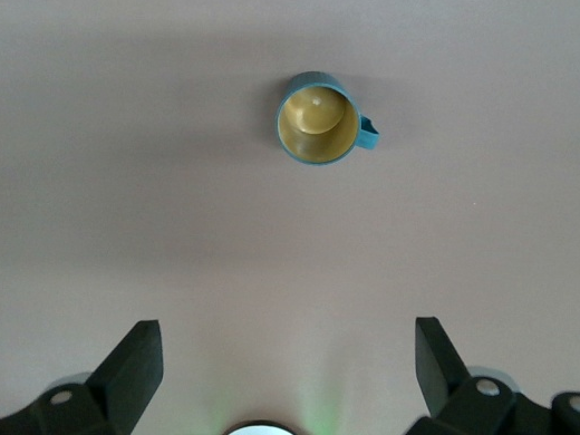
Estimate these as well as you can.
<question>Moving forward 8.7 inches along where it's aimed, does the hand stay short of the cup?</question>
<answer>yes</answer>
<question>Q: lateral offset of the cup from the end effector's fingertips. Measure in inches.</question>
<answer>right: 0.7 inches</answer>
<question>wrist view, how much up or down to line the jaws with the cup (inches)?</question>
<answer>up: 2.9 inches</answer>
